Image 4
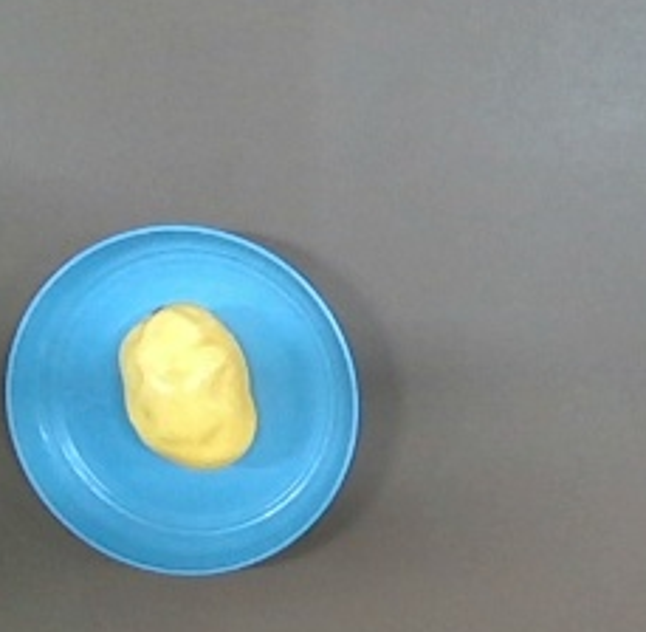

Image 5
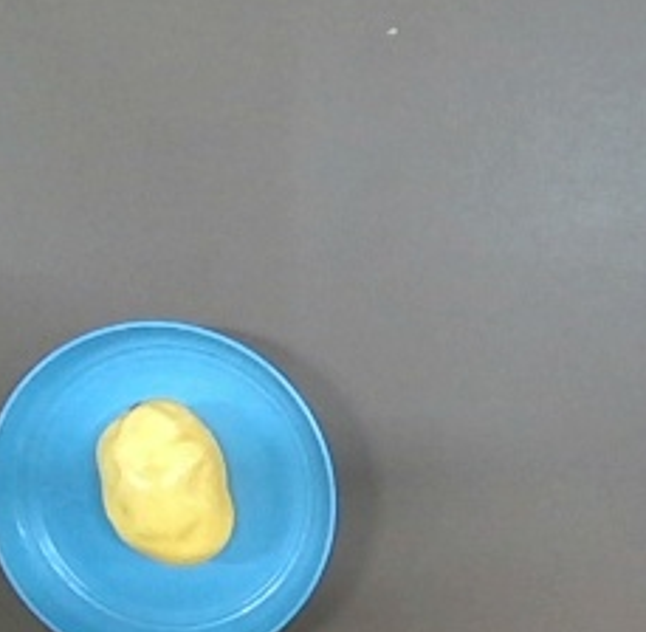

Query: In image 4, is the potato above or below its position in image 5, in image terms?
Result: above
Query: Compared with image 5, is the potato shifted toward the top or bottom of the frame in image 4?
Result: top
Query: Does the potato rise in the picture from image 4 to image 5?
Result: no
